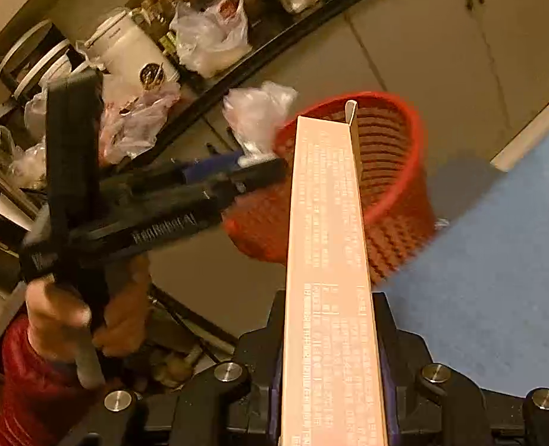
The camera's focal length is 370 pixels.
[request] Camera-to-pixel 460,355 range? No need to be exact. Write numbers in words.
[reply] Twenty centimetres
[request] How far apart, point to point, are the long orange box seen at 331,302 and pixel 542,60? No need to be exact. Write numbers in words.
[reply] One hundred forty-one centimetres
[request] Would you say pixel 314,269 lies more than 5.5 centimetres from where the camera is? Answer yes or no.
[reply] Yes
